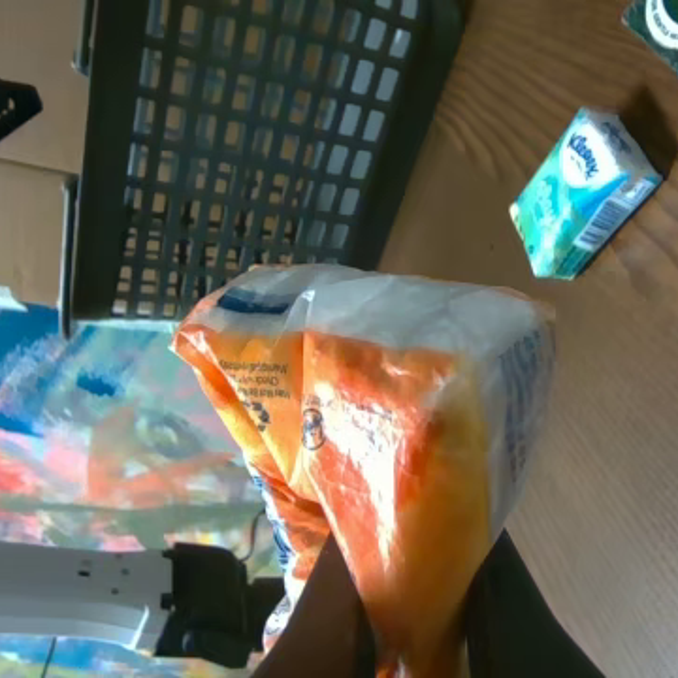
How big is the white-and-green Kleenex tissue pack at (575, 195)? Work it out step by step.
Physical size ≈ 7.4 cm
Edges: (526, 250), (630, 136)
Size in pixels = sqrt((630 - 526)^2 + (250 - 136)^2) = 154 px
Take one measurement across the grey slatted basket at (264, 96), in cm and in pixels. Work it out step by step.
Physical size ≈ 27.2 cm
Edges: (83, 166), (411, 166)
Size in pixels = 411 - 83 = 328 px
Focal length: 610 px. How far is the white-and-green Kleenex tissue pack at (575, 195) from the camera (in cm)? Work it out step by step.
Depth = focal length * physical size / size in pixels = 610 * 7.4 / 154 = 29.3 cm
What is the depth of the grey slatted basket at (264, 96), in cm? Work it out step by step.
Depth = focal length * physical size / size in pixels = 610 * 27.2 / 328 = 50.6 cm
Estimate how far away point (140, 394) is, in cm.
104.3
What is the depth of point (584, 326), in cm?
32.3
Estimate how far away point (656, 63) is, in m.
0.300
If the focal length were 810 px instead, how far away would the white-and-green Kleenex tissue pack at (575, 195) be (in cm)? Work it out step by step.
Depth = focal length * physical size / size in pixels = 810 * 7.4 / 154 = 38.9 cm
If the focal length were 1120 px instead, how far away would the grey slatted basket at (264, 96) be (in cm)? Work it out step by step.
Depth = focal length * physical size / size in pixels = 1120 * 27.2 / 328 = 92.9 cm
